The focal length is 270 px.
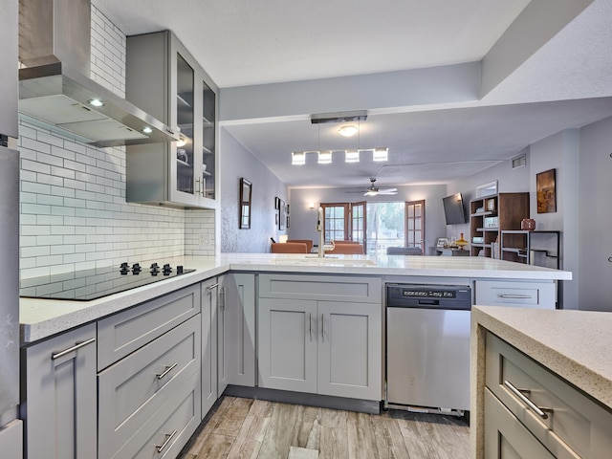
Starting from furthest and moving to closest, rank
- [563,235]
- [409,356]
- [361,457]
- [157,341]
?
[563,235]
[409,356]
[361,457]
[157,341]

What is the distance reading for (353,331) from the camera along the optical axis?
1.71 meters

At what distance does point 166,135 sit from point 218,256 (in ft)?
3.78

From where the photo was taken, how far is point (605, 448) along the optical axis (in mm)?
433

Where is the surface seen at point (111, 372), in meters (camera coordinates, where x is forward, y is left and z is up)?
(0.92, 0.66, -0.49)

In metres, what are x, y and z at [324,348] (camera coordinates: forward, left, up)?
(1.74, -0.12, -0.76)

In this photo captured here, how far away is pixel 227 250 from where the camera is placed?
3.22 metres

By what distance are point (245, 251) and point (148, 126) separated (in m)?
2.67

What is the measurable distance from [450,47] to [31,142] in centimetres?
255

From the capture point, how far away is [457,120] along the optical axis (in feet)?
10.6

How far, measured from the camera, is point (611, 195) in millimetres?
3014

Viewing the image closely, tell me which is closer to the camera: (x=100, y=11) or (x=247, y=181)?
(x=100, y=11)

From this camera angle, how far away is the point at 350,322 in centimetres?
172

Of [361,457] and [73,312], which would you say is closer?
[73,312]

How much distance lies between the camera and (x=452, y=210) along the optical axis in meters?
6.76

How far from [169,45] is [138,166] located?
82cm

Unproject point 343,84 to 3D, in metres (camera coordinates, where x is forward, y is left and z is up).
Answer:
(2.30, -0.32, 1.22)

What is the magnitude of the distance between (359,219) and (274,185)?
311 cm

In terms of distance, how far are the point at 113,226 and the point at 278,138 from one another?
2.56 m

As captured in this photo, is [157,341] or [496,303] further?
[496,303]

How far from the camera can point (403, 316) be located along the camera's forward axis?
5.50ft

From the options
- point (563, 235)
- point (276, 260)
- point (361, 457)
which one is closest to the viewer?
point (361, 457)

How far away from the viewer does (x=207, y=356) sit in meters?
1.58
